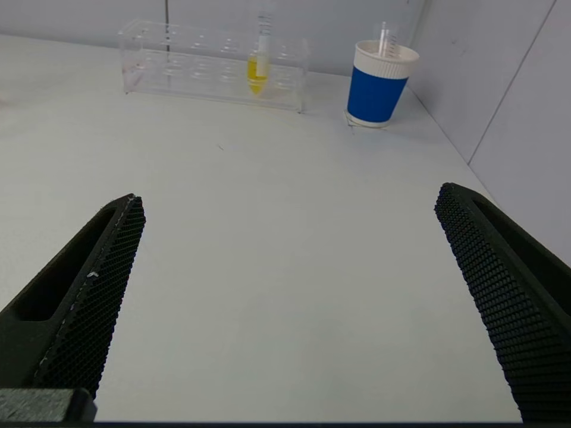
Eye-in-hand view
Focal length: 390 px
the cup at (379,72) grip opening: 6.2 centimeters.
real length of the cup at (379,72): 8.9 centimeters.
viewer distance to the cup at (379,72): 45.6 centimeters.
